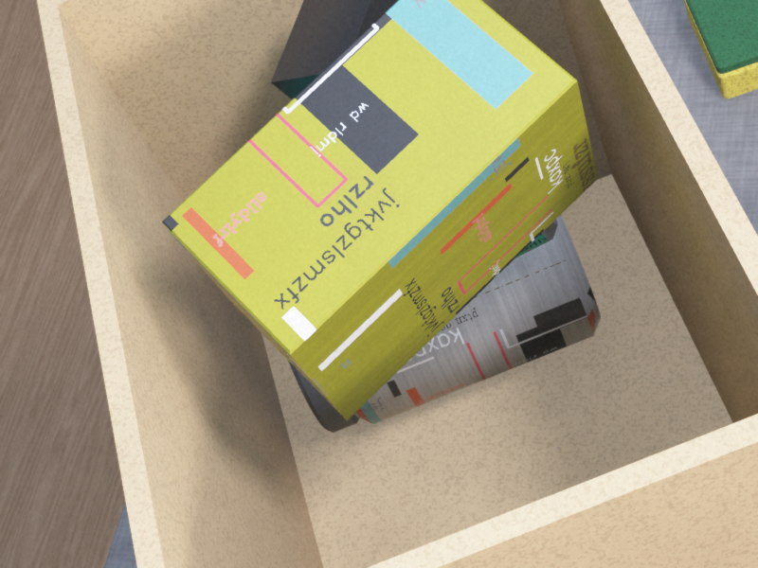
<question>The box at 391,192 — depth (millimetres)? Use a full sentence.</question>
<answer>The picture puts the box at 391,192 at a depth of 518 mm.</answer>
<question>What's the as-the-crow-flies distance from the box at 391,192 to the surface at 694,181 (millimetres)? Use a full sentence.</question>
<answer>The direct distance between the box at 391,192 and the surface at 694,181 works out to 94 mm.</answer>
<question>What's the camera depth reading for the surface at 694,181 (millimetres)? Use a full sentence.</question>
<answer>Seen from the camera, the surface at 694,181 lies at a depth of 497 mm.</answer>
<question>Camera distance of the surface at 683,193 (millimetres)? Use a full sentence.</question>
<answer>The z-distance from the camera to the surface at 683,193 is 537 mm.</answer>
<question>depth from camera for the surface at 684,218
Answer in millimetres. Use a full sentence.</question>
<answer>The surface at 684,218 lies at roughly 563 mm from the camera.</answer>
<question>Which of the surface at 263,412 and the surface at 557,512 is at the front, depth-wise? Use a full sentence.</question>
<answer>Measured from the camera, the closer of the surface at 263,412 and the surface at 557,512 is the surface at 557,512.</answer>
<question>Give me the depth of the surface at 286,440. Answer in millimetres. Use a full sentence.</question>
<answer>The distance from the camera to the surface at 286,440 is 745 mm.</answer>
